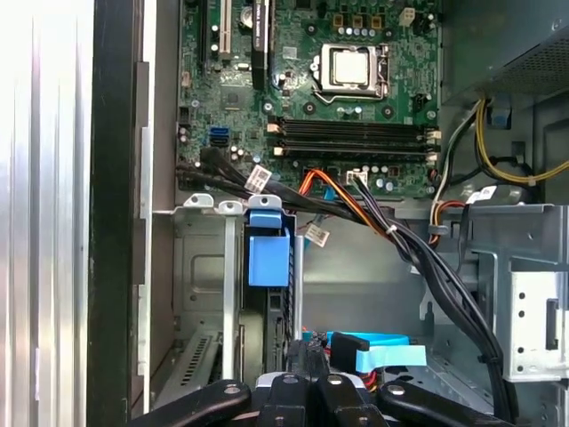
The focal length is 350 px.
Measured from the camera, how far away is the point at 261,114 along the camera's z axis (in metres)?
0.325

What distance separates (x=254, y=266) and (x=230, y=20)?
250mm

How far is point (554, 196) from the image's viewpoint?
32.7 cm

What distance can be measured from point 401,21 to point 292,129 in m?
0.151

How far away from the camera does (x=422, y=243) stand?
271mm

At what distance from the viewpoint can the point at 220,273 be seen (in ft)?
1.104

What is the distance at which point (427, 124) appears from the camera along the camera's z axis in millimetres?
324

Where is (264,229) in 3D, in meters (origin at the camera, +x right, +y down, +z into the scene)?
(-0.011, 0.007, 0.189)

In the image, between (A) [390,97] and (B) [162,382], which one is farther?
(A) [390,97]

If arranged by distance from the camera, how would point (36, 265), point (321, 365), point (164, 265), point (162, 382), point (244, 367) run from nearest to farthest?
point (321, 365), point (244, 367), point (162, 382), point (164, 265), point (36, 265)

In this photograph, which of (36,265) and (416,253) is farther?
(36,265)

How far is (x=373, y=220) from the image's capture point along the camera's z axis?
280mm

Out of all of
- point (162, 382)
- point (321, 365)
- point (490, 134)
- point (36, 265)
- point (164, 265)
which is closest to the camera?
point (321, 365)

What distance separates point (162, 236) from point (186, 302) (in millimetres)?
80

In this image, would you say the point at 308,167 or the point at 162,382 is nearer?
the point at 162,382

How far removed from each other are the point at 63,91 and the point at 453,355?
430 millimetres

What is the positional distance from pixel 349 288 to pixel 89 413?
24.5cm

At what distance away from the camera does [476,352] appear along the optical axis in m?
0.277

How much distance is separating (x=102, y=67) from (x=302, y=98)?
199 millimetres

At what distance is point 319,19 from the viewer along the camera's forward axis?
33.0 centimetres

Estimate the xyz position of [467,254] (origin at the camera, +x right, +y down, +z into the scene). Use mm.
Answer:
(182, 37, 348)

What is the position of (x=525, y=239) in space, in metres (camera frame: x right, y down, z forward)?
(0.156, 0.014, 0.225)

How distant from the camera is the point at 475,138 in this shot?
325 millimetres
